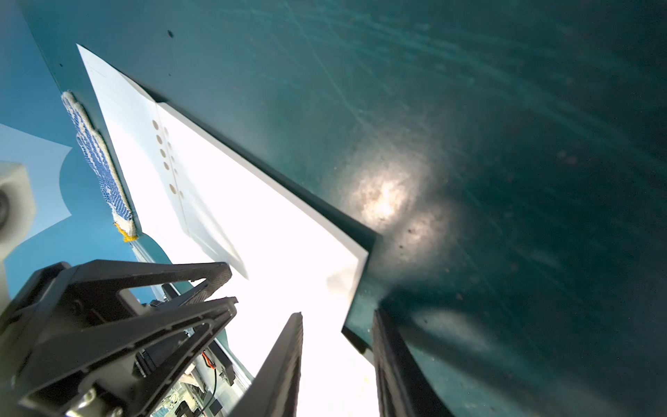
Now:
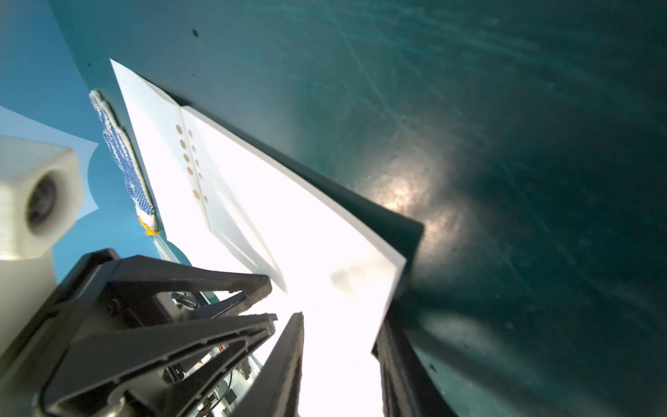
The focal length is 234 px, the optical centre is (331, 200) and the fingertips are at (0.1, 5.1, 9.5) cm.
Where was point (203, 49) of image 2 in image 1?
[178, 50]
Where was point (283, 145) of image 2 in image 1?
[255, 144]
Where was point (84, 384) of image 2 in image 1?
[53, 376]
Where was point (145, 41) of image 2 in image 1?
[118, 39]
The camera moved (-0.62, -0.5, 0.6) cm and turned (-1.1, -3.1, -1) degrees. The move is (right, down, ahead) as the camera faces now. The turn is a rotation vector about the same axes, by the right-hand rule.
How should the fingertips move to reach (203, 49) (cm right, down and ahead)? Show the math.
Same point in image 1: (178, 50)
Lens distortion: small
Without the rotation = (178, 50) rotated by (1.1, 3.1, 1) degrees = (196, 46)
Shift in x = 196 - 203 = -7 px, too small to triangulate
Depth by eye: about 10.6 cm
Right of the camera: about -5.9 cm
Down from the camera: about -6.4 cm
From the fingertips = (right, down, depth) - fingertips = (-5.9, -6.4, 10.6) - (0.1, 5.1, 9.5) = (-6.0, -11.5, 1.1) cm
Would the fingertips close on that exact spot? no
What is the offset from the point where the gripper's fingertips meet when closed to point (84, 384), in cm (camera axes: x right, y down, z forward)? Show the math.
Same point in image 1: (53, 376)
Lens distortion: small
Without the rotation = (53, 376) rotated by (1.1, 3.1, 1) degrees = (82, 355)
Shift in y = 355 - 384 = -29 px
Pixels from centre = 355 - 200 = 155 px
Depth = (focal length * move down - pixels from centre * move ahead) / shift = (234 * (-0.5) - 155 * 0.6) / (-29) = (-117 - 93) / (-29) = -210 / (-29) = 7.2 cm
Right of the camera: about -7.7 cm
Down from the camera: about 5.3 cm
From the fingertips = (right, down, depth) - fingertips = (-7.7, 5.3, 7.2) - (0.1, 5.1, 9.5) = (-7.8, 0.2, -2.3) cm
Would the fingertips close on that exact spot? no
